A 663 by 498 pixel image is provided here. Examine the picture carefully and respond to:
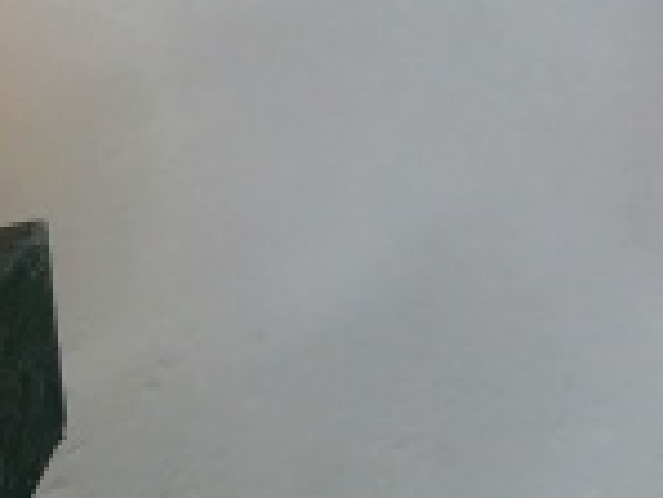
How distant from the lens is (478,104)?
202 mm

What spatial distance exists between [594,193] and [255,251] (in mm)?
70

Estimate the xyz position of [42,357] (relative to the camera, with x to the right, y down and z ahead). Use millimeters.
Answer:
(-31, 12, 101)

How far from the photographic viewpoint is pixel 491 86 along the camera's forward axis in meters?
0.205

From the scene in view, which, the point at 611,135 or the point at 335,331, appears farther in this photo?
the point at 611,135

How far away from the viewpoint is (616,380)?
175 mm

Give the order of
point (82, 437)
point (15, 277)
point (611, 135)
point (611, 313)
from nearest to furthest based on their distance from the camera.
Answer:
point (15, 277) < point (82, 437) < point (611, 313) < point (611, 135)

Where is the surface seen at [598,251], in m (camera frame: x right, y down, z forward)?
(0.052, 0.001, 0.189)

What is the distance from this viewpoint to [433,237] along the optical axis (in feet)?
0.605

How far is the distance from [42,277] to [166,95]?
0.317ft

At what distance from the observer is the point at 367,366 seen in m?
0.170

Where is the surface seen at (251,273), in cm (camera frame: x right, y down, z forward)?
(-1.5, 0.5, 17.6)

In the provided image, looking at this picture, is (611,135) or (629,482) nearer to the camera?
(629,482)

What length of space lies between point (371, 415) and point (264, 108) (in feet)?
0.218

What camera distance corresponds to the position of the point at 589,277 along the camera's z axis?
0.185 meters

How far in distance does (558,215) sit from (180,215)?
73 millimetres

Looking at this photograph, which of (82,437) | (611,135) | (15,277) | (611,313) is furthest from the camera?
(611,135)

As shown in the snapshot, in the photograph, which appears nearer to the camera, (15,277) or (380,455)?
(15,277)

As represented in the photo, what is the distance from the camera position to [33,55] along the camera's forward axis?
0.632 feet

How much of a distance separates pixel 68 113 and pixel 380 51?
6.5 cm

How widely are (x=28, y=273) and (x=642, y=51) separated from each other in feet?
0.527

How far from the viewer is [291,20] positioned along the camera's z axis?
20.6cm

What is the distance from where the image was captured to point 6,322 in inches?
3.64
